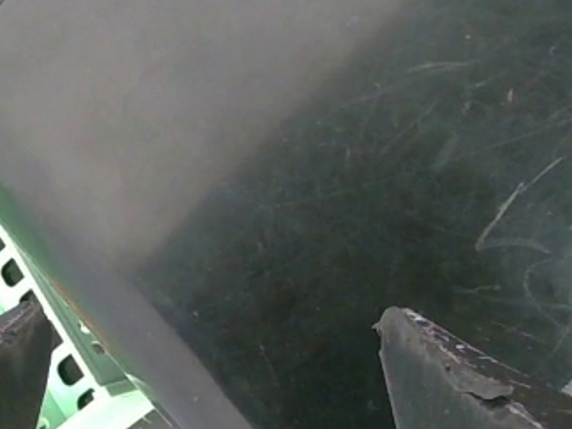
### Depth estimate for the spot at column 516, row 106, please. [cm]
15.5 cm.

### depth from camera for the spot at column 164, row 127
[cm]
17.8 cm.

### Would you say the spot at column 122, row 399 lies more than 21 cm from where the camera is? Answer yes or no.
Yes.

